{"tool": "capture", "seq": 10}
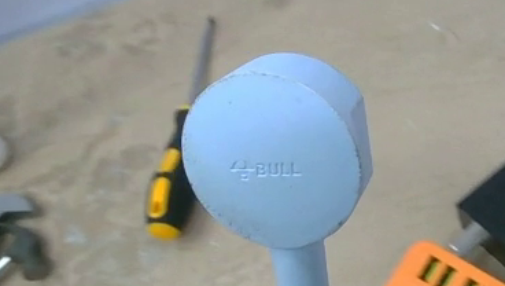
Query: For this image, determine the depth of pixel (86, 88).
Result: Approx. 53.3 centimeters.
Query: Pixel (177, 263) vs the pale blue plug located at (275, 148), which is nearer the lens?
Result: The pale blue plug located at (275, 148).
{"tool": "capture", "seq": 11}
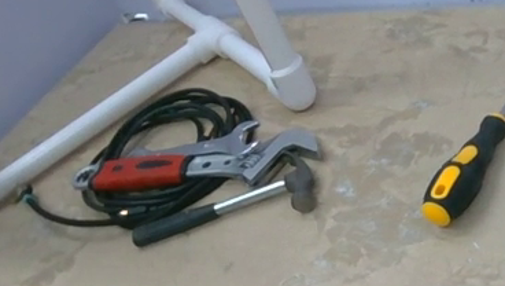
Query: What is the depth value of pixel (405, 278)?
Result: Approx. 37.5 centimeters.
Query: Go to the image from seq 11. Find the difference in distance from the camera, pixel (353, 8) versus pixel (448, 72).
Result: Approx. 18.7 centimeters.
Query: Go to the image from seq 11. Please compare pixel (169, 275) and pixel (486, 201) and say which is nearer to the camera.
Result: Pixel (486, 201).
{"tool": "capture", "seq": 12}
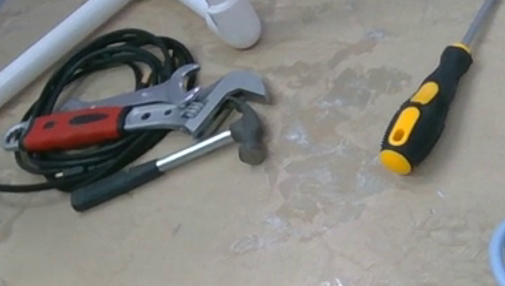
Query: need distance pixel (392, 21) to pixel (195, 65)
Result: Approx. 15.7 centimeters.
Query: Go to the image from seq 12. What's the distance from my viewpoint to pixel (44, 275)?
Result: Approx. 45.8 centimeters.
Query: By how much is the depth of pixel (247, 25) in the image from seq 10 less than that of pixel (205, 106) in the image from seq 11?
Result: 13.0 centimeters.
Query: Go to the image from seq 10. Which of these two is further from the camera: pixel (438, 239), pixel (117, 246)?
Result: Pixel (117, 246).
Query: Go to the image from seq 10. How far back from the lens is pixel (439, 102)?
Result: Approx. 36.9 centimeters.
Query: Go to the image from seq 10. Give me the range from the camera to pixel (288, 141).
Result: Approx. 10.1 centimeters.
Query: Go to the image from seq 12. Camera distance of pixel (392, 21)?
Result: Approx. 45.8 centimeters.
